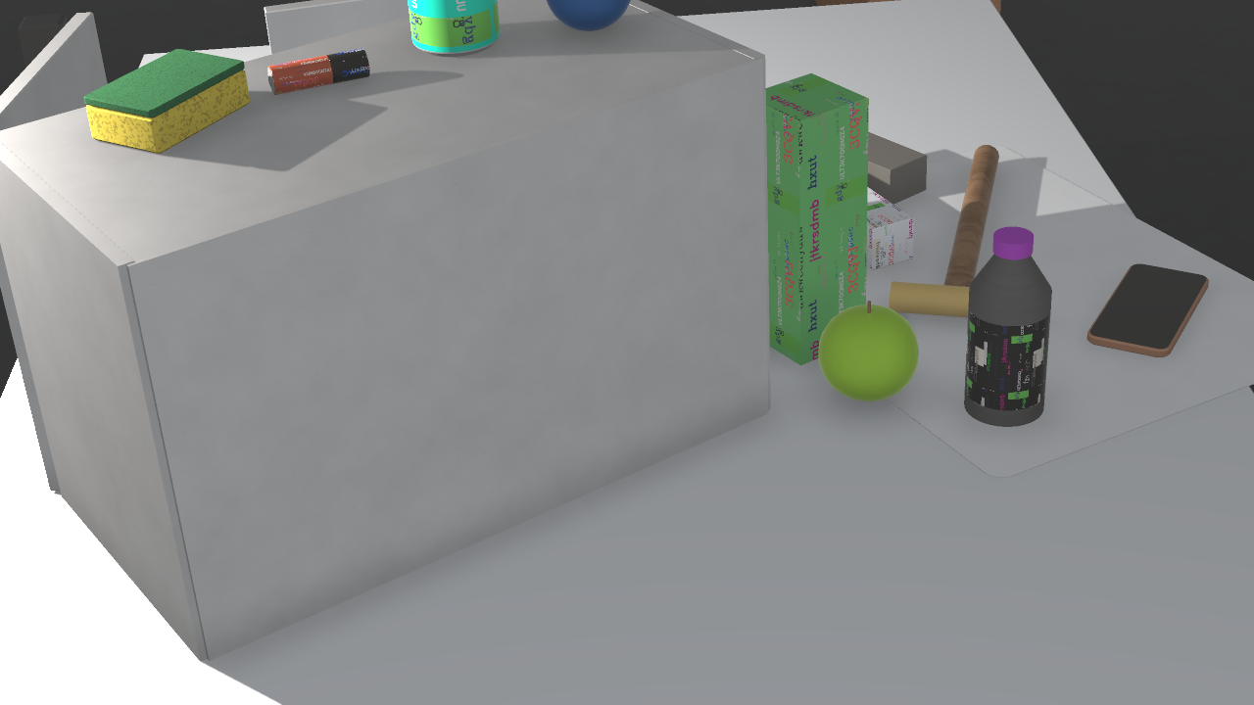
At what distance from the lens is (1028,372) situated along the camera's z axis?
1476mm

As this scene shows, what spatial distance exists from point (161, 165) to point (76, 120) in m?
0.114

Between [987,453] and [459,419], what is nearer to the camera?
[459,419]

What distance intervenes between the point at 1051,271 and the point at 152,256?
869 millimetres

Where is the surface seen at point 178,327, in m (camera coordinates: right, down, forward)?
(-0.277, -0.015, 1.184)

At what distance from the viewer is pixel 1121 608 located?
129.9 centimetres

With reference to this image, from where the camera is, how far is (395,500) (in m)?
1.341

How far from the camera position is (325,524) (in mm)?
1313

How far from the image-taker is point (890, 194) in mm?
1837

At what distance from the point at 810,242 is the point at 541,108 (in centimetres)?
31.2

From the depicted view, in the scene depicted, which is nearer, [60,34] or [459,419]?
[459,419]

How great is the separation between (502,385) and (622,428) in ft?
0.416

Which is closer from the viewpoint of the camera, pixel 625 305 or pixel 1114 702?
pixel 1114 702

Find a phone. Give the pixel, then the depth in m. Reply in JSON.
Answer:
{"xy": [1148, 310], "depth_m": 1.628}

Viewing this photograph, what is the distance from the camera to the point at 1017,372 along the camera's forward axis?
1.474 meters

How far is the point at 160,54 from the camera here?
7.548 ft

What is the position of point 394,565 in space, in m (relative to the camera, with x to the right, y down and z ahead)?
(-0.166, 0.152, 1.364)

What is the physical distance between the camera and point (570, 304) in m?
1.366

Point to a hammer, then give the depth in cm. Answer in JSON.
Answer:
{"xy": [961, 252], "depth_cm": 170.1}
